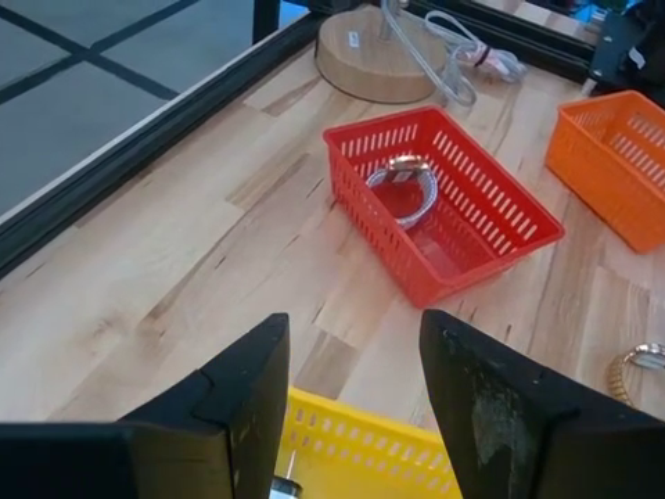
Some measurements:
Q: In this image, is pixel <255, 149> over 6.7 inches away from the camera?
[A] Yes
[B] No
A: A
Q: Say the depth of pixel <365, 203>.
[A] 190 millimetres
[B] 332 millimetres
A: B
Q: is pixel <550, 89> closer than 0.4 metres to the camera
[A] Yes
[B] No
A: B
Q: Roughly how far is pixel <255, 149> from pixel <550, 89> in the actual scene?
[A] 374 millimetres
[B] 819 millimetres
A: A
